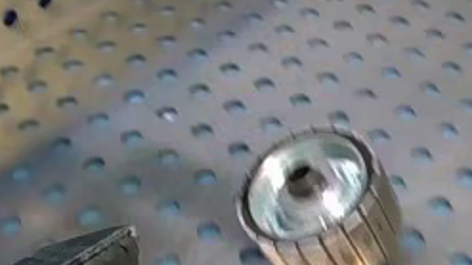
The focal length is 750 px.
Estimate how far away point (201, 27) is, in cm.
27.2
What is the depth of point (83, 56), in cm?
25.9
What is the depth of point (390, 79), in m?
0.252
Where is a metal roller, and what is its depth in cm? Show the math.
Pixel: (316, 199)
Endpoints: (265, 257), (381, 169)
Apparent span = √((381 − 265)² + (257 − 169)²) = 146 px
True span ≈ 3.5 cm
Depth = focal length × true span ÷ apparent span = 750 × 3.5 ÷ 146 = 18.0 cm
